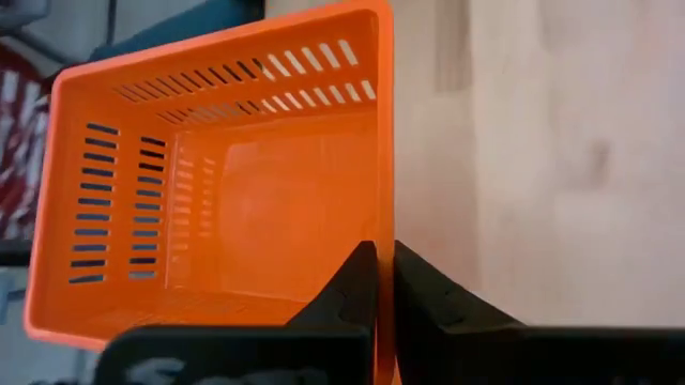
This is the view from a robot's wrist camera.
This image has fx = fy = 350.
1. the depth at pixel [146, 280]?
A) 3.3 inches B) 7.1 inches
B)
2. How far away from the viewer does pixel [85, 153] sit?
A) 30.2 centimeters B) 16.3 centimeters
B)
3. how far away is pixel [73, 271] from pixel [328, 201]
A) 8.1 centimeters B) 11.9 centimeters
B)
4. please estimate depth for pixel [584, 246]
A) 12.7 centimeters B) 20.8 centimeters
B)
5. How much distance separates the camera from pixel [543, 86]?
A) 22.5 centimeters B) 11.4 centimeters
A)
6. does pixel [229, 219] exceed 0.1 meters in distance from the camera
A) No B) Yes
B)
